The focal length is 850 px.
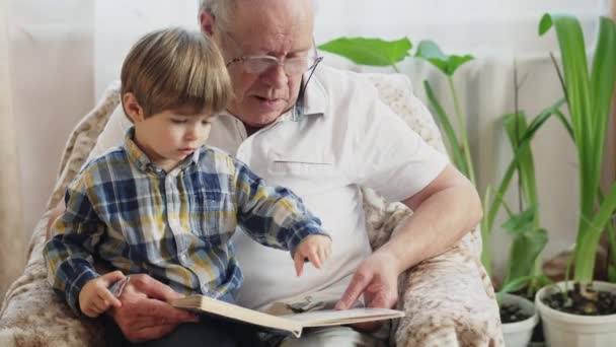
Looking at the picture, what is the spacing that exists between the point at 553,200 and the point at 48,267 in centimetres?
172

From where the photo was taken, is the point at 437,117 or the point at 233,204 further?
the point at 437,117

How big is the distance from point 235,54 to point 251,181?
0.27 metres

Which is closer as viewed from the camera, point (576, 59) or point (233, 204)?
point (233, 204)

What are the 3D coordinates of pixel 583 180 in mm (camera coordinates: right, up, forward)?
(780, -19, 2418)

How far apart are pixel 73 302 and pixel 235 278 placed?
279 mm

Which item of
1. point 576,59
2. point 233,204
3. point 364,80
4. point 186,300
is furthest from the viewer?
point 576,59

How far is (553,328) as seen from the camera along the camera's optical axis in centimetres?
241

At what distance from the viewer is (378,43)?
231 centimetres

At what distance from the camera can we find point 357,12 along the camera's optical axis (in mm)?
2494

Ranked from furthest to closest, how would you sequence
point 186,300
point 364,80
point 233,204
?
point 364,80 > point 233,204 > point 186,300

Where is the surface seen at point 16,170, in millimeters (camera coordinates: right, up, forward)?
(-825, 7, 2416)

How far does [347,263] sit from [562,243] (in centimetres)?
124

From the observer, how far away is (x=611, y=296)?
2.44 meters

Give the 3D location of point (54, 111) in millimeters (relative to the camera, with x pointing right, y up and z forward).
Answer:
(-752, 185, 2525)

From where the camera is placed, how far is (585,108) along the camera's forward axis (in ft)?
7.75

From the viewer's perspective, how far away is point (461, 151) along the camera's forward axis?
256cm

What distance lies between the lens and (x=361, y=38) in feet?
7.66

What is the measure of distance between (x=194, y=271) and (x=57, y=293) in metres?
0.25

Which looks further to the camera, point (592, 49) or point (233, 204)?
point (592, 49)

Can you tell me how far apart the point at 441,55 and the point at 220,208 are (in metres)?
1.12

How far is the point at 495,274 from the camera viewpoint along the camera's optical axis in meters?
2.72

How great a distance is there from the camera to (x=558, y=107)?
248cm
